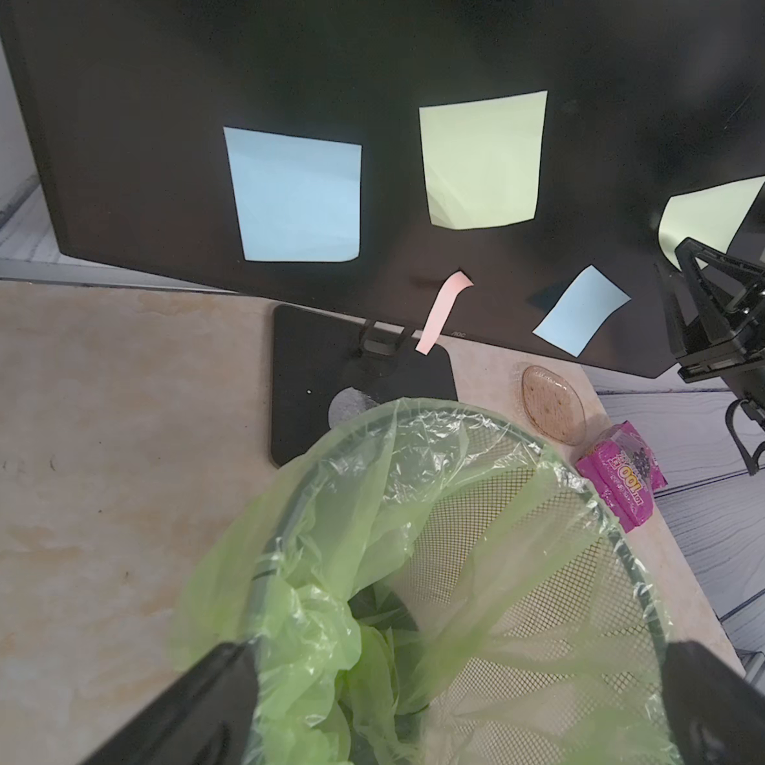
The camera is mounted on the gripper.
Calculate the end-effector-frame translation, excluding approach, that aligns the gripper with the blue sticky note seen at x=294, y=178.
Left by 3.5 inches / up by 3.2 inches.
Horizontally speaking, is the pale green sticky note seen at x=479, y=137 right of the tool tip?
Yep.
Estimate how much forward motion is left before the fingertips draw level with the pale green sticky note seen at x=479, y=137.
9.3 inches.
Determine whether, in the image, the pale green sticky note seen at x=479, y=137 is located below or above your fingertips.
Above.
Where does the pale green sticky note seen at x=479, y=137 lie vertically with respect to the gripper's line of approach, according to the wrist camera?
Up by 4.0 inches.
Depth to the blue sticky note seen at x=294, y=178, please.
10.4 inches.
